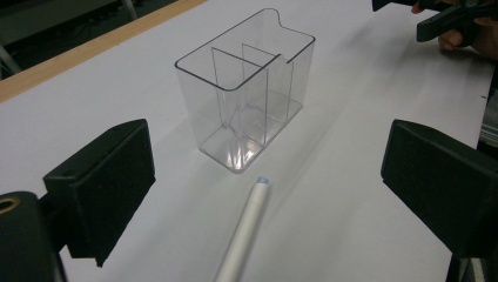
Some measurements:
(1) What depth would a depth sensor at the camera report for the white marker?
Options: 20.1cm | 9.5cm | 4.5cm | 42.4cm
Solution: 20.1cm
(2) Grasp planning: width of the organizer?
Options: 20.4cm | 6.9cm | 14.2cm | 9.9cm
Solution: 14.2cm
(3) What's the range from the camera to the organizer?
Options: 26.1cm | 18.1cm | 54.2cm | 37.6cm
Solution: 18.1cm
